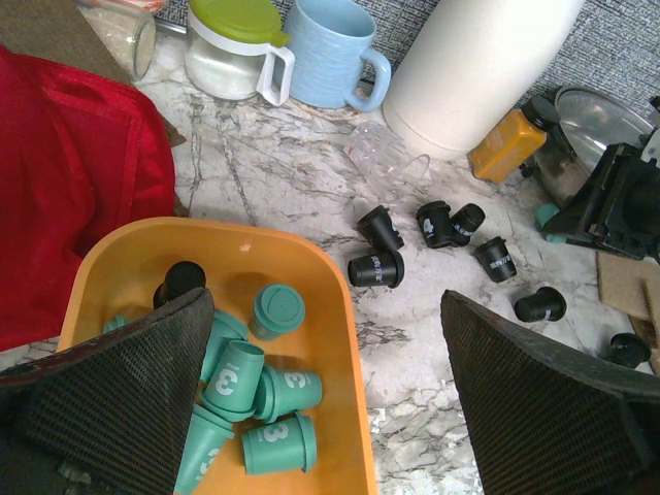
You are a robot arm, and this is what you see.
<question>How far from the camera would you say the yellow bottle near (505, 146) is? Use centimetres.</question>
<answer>Approximately 47.1 centimetres.</answer>
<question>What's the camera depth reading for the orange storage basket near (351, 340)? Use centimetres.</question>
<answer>Approximately 25.6 centimetres.</answer>
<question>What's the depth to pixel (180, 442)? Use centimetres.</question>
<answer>Approximately 12.1 centimetres.</answer>
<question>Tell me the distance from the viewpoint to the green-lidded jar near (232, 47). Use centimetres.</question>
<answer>Approximately 36.2 centimetres.</answer>
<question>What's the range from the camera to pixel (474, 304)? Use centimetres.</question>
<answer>Approximately 12.3 centimetres.</answer>
